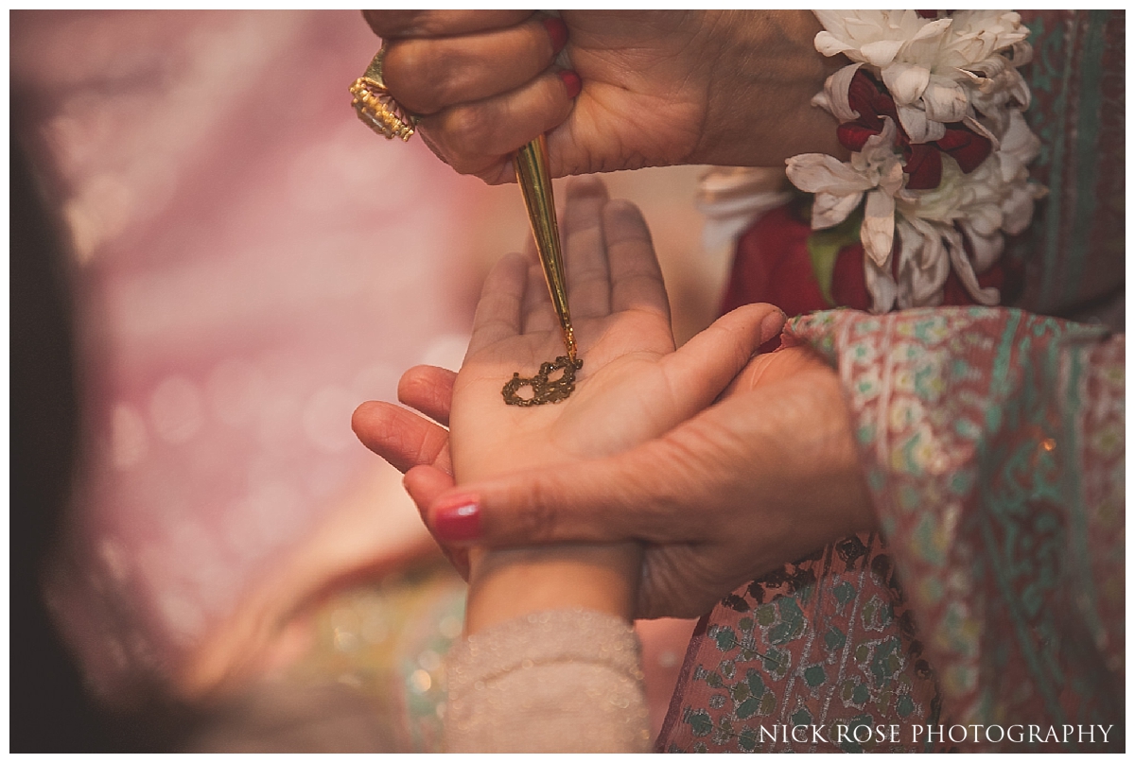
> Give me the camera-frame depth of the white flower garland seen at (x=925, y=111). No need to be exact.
Around 44 centimeters
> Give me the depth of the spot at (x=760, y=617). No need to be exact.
Around 41 centimeters
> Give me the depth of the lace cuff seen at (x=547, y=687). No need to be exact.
Around 34 centimeters
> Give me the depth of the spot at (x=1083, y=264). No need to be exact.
Around 51 centimeters
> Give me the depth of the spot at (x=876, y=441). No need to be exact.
Around 34 centimeters
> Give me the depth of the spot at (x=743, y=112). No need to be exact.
Around 51 centimeters
